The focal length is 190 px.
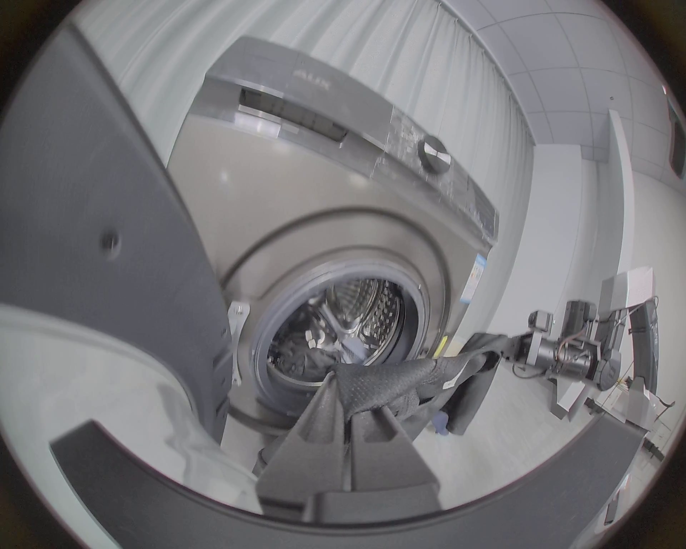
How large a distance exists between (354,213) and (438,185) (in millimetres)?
137

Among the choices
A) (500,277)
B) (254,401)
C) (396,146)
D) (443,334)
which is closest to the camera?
(396,146)

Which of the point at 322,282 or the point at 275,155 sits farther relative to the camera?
the point at 322,282

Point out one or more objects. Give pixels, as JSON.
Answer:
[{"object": "cloth", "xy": [385, 382]}]

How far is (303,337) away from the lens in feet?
2.108

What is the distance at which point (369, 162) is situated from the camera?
7.63 inches

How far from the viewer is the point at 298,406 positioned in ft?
0.950

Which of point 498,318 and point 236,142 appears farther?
point 498,318

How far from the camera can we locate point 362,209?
8.52 inches

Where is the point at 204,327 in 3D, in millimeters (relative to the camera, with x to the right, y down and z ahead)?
(-101, 39, 114)

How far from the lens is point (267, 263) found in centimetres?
20.1

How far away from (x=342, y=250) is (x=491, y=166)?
1.669 meters

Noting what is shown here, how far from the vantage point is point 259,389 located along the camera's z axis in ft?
0.790

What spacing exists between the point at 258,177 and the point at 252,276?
0.106 meters

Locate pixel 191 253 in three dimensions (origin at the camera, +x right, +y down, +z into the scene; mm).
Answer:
(-84, -11, 85)

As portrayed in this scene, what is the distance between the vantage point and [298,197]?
182mm

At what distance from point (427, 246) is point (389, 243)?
79mm

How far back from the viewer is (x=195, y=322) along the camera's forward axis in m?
0.103
